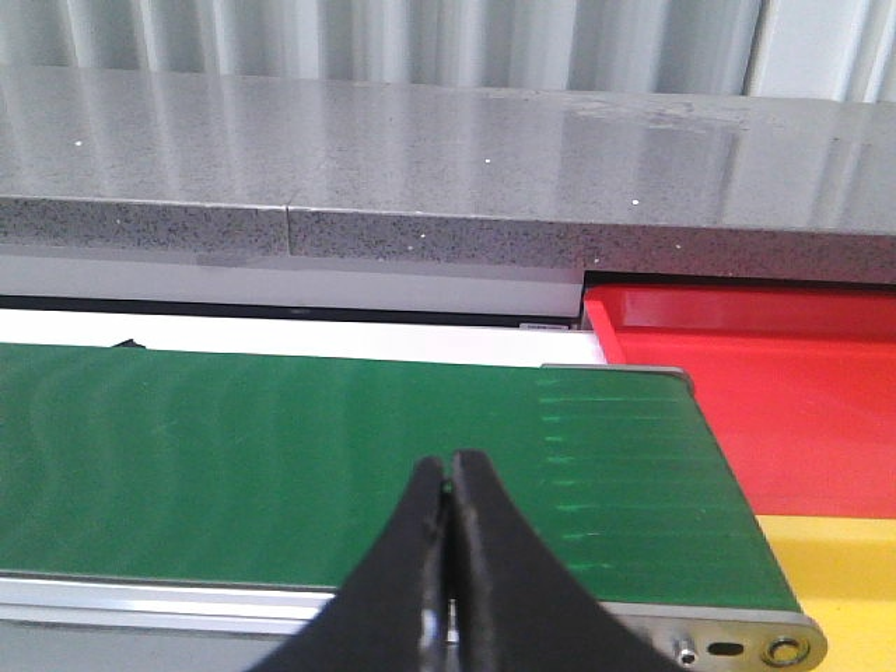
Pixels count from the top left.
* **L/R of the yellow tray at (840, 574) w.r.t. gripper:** right
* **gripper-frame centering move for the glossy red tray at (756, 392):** right by 20.7 cm, down by 14.1 cm
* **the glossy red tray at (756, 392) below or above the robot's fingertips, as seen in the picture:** above
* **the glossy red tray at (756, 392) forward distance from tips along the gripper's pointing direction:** 32.8 cm
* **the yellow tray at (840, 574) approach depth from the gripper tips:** 15.9 cm
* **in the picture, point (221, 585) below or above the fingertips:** below
